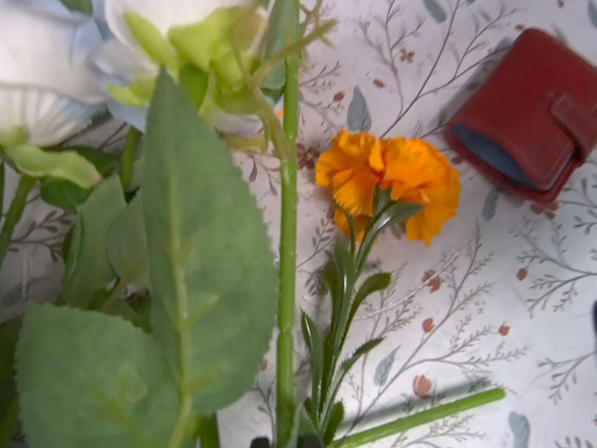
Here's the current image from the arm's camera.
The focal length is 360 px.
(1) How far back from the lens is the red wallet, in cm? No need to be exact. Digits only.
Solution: 22
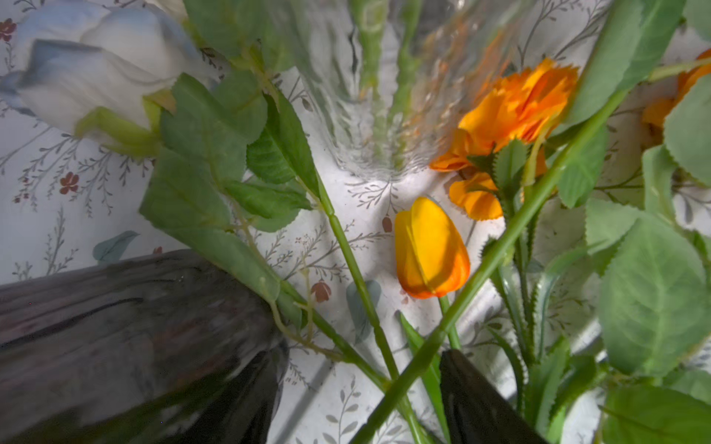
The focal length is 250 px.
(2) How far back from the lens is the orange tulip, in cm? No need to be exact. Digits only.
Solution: 11
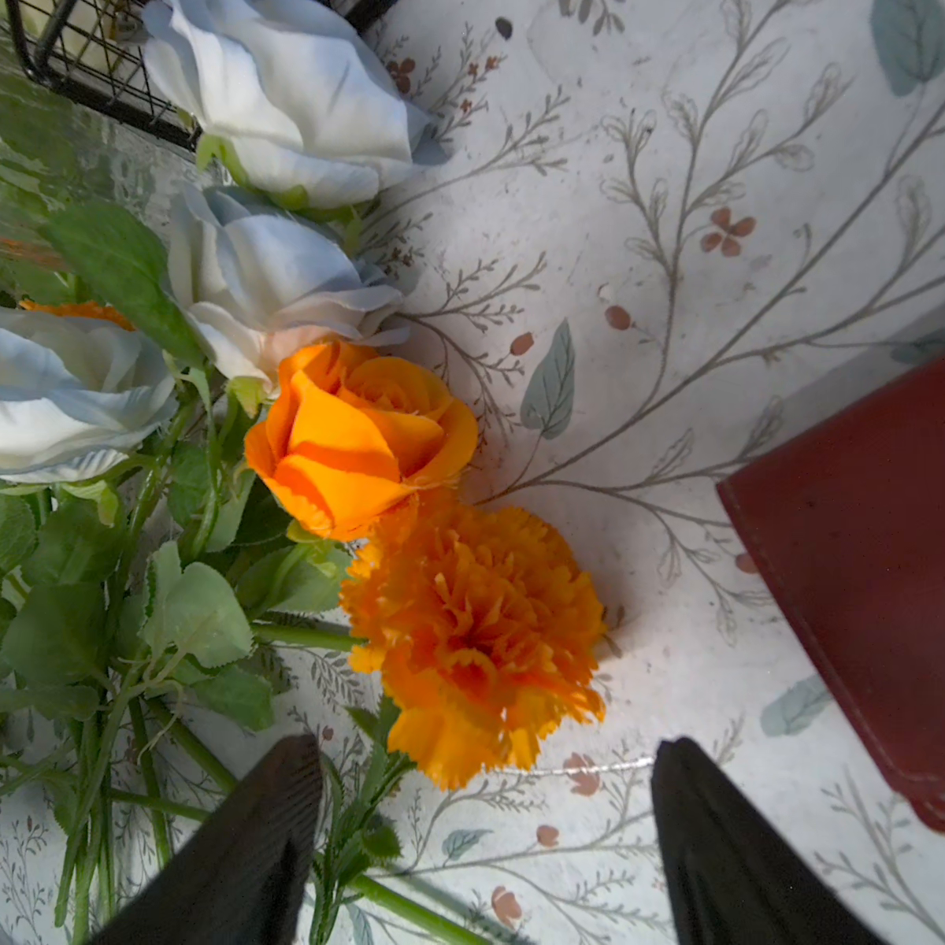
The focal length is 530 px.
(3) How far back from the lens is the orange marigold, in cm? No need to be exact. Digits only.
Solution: 13
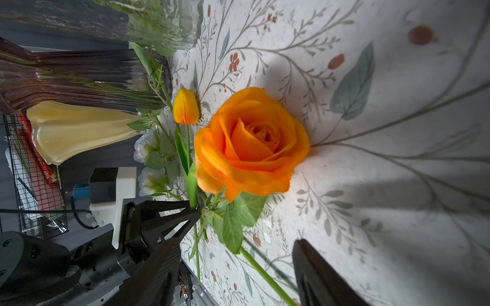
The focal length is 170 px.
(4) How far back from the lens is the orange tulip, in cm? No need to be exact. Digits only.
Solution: 22
